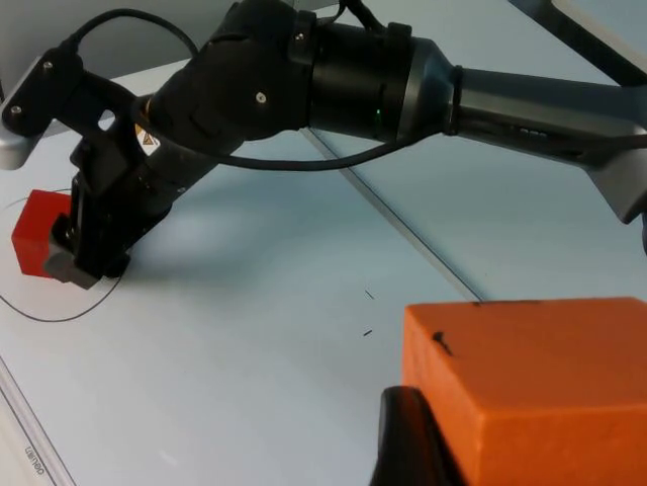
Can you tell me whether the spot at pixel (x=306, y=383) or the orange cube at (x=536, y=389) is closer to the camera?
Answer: orange cube at (x=536, y=389)
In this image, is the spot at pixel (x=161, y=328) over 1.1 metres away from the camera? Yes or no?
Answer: no
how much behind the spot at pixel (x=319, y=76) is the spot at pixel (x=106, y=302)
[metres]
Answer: 0.178
